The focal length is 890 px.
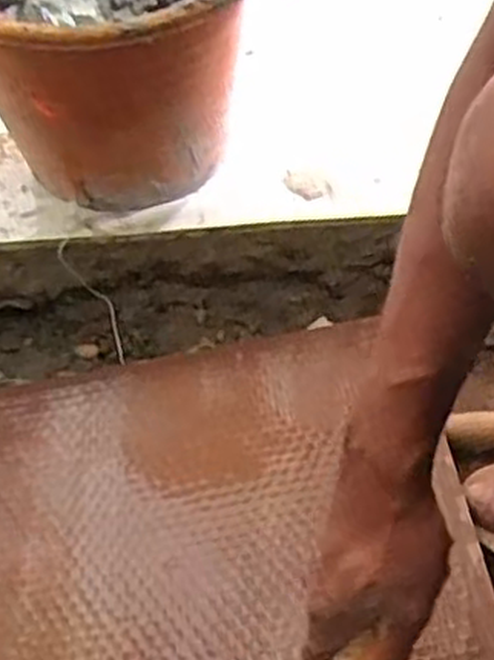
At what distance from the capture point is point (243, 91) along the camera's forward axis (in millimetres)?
780

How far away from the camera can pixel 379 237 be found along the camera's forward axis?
0.776m

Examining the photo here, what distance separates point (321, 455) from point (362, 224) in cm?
21.3

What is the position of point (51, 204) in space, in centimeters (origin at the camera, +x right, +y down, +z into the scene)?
(-16.6, -10.6, 78.9)

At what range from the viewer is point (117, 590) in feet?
2.101

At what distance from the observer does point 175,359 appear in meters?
0.788

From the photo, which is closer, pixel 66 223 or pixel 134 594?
pixel 134 594

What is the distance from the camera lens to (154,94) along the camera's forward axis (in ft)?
2.229

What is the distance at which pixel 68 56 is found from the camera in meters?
0.624

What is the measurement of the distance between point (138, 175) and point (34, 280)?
0.135 m

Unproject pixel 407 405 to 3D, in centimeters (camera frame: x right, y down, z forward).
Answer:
(7.9, 3.7, 42.8)

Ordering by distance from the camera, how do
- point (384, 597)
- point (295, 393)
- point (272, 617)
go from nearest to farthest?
point (384, 597) < point (272, 617) < point (295, 393)

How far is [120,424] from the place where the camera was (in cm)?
74.3

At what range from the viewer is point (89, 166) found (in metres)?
0.743

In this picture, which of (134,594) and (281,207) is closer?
(134,594)

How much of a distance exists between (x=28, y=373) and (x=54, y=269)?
0.098 metres

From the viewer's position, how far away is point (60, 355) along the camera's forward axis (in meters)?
0.841

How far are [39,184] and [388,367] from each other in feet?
1.518

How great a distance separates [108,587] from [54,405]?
7.15 inches

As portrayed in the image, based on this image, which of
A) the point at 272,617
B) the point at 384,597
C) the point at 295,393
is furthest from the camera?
the point at 295,393

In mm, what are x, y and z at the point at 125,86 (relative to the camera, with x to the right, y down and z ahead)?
(-86, -174, 662)

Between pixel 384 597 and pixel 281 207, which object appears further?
pixel 281 207

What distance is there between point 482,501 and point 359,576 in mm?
239
